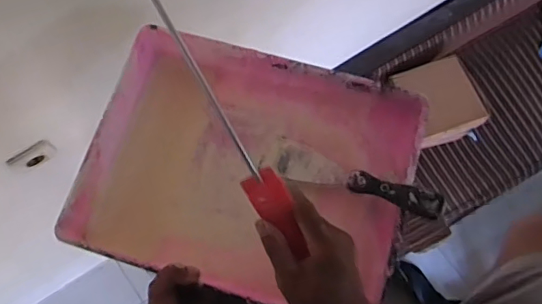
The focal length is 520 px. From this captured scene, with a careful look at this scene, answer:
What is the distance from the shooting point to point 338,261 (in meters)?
0.460

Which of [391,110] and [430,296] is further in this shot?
[430,296]

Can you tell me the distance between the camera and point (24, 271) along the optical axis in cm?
223.9

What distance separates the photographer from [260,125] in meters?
0.646

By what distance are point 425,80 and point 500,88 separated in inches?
20.67

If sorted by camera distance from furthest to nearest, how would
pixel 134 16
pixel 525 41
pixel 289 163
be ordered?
pixel 525 41 > pixel 134 16 > pixel 289 163

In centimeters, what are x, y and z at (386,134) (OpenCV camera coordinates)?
(13.4, -2.1, 62.4)

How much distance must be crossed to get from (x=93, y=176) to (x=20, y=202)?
178.7cm

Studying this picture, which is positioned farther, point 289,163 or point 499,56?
point 499,56

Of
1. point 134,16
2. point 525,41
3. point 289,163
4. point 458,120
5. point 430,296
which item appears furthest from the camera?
point 430,296

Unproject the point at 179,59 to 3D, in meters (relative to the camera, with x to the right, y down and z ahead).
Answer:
(-0.116, -0.117, 0.650)

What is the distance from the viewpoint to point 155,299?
0.532m

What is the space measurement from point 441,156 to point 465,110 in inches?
8.10

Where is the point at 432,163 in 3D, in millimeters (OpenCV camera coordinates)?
(624, 43, 2101)

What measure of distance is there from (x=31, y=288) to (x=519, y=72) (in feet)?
7.671

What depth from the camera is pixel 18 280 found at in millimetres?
2228

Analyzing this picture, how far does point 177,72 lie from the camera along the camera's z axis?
2.138 feet

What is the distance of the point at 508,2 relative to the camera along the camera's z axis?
6.898 ft

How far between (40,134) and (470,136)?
1790 millimetres

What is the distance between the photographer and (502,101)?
7.583ft

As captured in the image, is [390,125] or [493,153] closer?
[390,125]

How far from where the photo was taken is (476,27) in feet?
6.871

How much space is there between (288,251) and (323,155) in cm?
20.5
